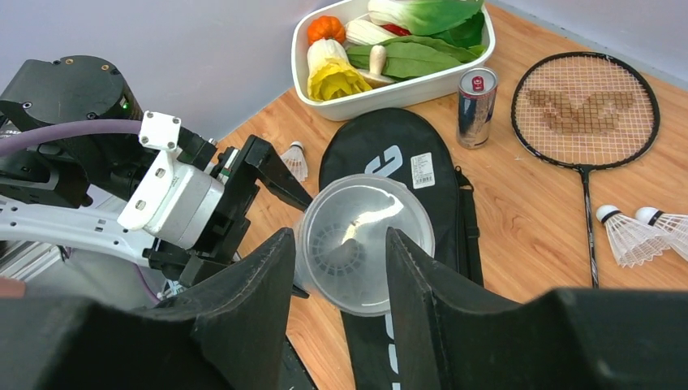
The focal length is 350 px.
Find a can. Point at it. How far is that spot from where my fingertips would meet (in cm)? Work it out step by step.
Where the fingertips would meet: at (326, 235), depth ≈ 14.9 cm
Can: at (479, 80), depth ≈ 47.2 cm
Forward = object depth - fingertip depth = 47.2 - 14.9 = 32.3 cm
Right of the fingertips ≈ 19.4 cm
Down from the fingertips ≈ -17.1 cm
Distance = sqrt(forward^2 + right^2 + down^2) = sqrt(32.3^2 + 19.4^2 + (-17.1)^2) = 41.4 cm
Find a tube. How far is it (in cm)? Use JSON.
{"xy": [51, 133], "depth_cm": 17.2}
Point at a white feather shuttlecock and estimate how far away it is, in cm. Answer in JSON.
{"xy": [669, 223], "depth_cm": 42.2}
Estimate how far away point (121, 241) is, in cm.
44.3
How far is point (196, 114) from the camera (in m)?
0.732
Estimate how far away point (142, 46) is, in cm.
59.2
